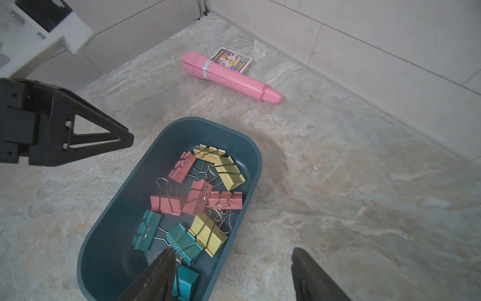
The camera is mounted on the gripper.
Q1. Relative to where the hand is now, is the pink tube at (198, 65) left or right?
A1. Left.

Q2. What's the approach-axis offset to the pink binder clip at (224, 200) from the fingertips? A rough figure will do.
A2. About 0.14 m.

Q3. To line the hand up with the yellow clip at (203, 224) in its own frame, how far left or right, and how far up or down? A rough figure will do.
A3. Left by 0.04 m, down by 0.09 m.

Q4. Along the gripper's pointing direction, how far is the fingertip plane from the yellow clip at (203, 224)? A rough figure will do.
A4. About 0.11 m.

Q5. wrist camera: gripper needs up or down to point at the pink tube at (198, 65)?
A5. Up.

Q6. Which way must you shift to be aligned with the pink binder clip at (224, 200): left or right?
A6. Left.

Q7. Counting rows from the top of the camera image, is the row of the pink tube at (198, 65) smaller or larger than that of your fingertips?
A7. Smaller.

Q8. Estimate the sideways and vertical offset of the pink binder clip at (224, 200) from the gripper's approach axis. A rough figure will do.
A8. Left by 0.01 m, down by 0.08 m.

